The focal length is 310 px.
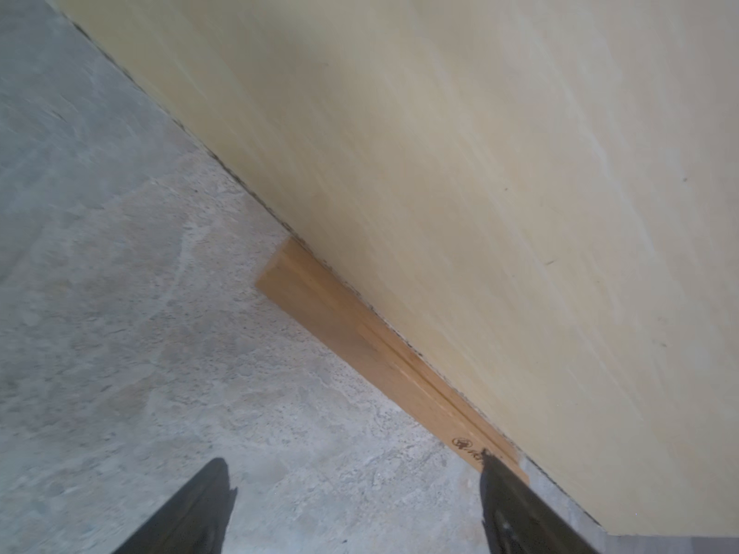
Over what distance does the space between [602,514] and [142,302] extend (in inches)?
16.64

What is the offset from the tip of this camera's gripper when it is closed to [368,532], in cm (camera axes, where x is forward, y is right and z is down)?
(8.5, 0.3, 8.7)

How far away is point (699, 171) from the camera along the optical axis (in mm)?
95

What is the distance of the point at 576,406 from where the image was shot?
201 millimetres

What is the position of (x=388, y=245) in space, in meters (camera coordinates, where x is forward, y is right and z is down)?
(0.158, 0.009, -0.014)

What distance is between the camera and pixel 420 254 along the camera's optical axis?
15.5cm

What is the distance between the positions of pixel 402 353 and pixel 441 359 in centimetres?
3.0

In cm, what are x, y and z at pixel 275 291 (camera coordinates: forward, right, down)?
(16.5, -5.1, 0.7)

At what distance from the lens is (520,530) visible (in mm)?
70

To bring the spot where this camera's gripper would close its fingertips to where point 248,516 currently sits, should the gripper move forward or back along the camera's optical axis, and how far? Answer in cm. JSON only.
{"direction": "forward", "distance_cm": 5.0}

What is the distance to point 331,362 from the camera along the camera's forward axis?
180mm

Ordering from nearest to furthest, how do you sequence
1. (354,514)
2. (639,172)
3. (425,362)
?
(639,172)
(354,514)
(425,362)

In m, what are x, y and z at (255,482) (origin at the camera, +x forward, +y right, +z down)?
(0.147, -0.057, 0.095)

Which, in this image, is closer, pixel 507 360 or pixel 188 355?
pixel 188 355

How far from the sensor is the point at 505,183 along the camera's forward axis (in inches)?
4.61

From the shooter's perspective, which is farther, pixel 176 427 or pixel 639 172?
pixel 176 427

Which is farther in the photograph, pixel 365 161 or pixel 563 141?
pixel 365 161

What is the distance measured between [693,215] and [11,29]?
25.8 centimetres

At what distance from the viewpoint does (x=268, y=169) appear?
15.0 centimetres

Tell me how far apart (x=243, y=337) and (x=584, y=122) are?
0.16 metres

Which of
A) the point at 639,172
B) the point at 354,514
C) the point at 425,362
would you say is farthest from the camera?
the point at 425,362

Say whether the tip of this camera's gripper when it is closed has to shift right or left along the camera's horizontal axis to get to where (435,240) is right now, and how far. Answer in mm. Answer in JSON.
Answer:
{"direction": "right", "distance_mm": 34}

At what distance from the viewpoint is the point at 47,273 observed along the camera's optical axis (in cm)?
11.7

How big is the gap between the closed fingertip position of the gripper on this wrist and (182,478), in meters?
0.09

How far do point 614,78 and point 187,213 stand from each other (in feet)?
0.55

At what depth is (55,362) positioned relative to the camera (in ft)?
0.37

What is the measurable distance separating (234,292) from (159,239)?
1.56 inches
